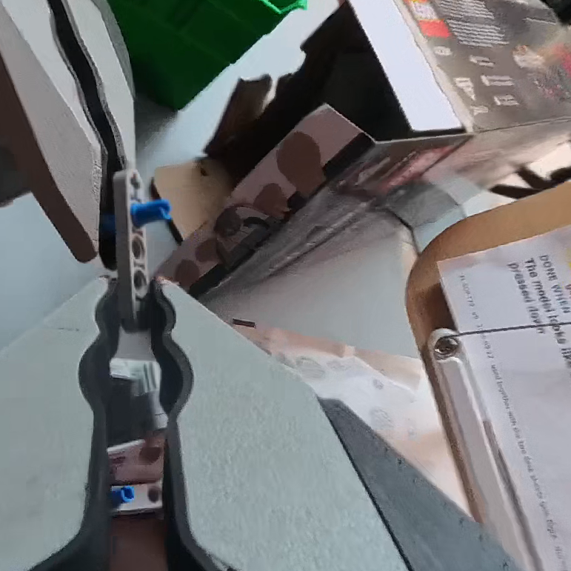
which farther the short grey beam near (131, 238) vs the surface at (486, 205): the surface at (486, 205)
closer to viewer the surface at (16, 8) vs the surface at (540, 177): the surface at (16, 8)
straight-line distance the surface at (486, 205) to the short grey beam near (131, 238): 0.615 m
proximity winner the surface at (561, 481) vs the surface at (320, 352): the surface at (561, 481)
less depth (the surface at (295, 199) vs the surface at (122, 372)): the surface at (122, 372)
